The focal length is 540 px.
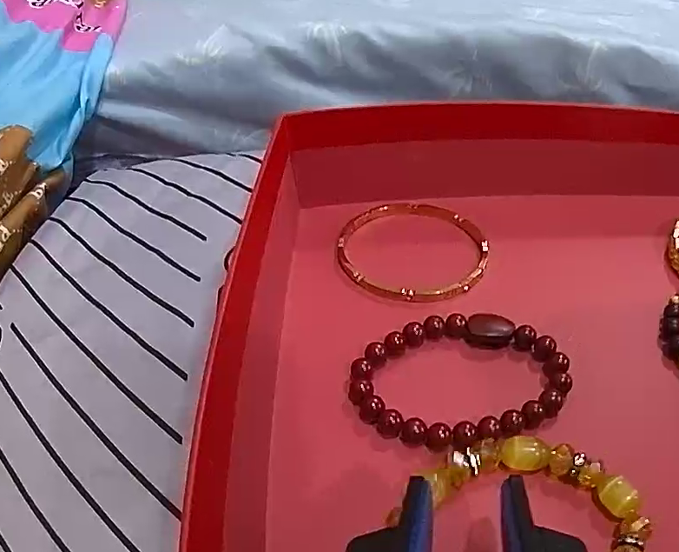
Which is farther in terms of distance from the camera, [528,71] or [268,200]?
[528,71]

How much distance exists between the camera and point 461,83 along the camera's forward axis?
0.339 m

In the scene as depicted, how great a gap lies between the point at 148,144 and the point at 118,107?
39mm

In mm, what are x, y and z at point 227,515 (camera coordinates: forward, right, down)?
(115, -29, 55)

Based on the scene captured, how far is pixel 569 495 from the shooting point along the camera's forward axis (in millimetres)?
132

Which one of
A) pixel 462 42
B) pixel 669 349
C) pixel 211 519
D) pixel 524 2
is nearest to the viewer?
pixel 211 519

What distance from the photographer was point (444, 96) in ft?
1.140

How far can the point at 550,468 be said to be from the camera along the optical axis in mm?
138

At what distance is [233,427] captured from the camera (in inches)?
5.17

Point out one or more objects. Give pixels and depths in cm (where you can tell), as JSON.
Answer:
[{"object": "striped bed cover", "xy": [57, 395], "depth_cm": 18.8}, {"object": "chunky yellow bracelet", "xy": [557, 483]}]

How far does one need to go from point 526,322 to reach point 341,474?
8.5 cm

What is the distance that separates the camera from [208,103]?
1.185ft

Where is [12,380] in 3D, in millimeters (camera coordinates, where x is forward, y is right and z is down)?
(198, -145, 37)

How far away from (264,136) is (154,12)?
0.684 feet

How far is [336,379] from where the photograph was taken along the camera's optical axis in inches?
6.87

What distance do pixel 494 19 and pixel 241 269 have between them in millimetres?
286

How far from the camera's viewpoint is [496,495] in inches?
5.38

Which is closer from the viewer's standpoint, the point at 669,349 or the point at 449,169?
the point at 669,349
